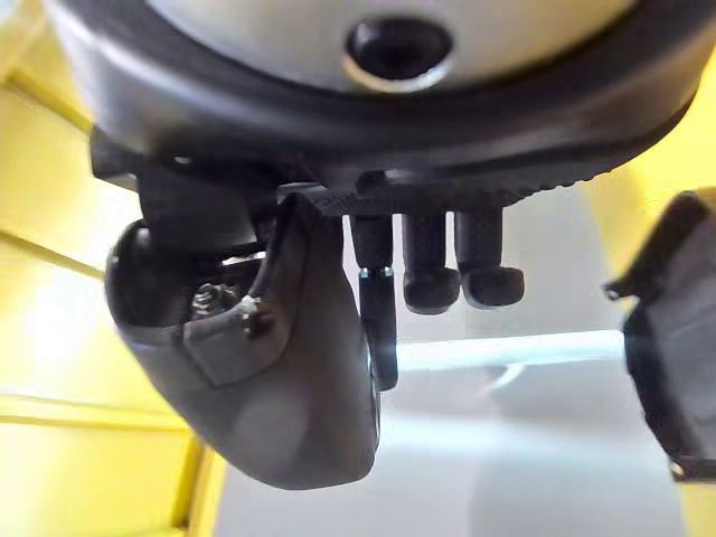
For the surface at (337, 453) and the surface at (214, 152), which is farther from the camera? -> the surface at (337, 453)
how far between the surface at (214, 152) and the surface at (337, 453)
Round it. Say it as you would aloud. -> seven centimetres
depth of the surface at (256, 417)
Round it. Say it as you would aloud. -> six centimetres
